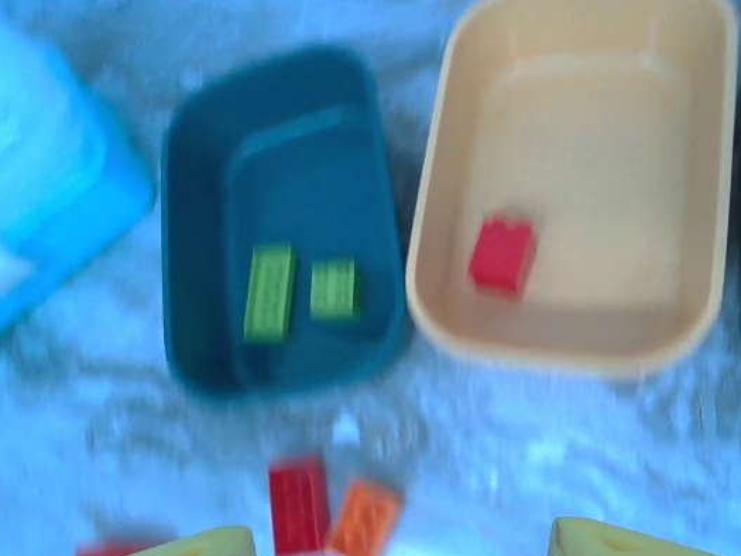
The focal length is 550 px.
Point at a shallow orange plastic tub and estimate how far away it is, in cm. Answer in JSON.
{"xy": [586, 112], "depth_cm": 37.5}
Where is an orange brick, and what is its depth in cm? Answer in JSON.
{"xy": [370, 514], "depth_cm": 33.8}
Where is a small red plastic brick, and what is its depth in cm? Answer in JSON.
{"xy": [298, 490], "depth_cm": 35.4}
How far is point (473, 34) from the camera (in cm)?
35.4
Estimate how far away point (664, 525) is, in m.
0.308
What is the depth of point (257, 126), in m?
0.441
